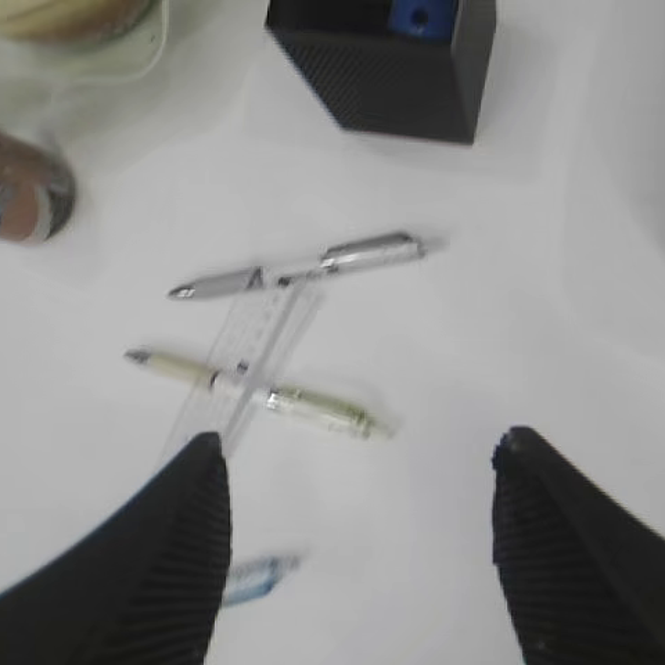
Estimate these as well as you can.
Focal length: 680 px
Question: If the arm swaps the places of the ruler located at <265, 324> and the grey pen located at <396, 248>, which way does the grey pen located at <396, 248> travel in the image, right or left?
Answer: Left

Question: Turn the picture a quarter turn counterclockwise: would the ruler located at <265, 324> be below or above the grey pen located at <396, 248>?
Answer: Below

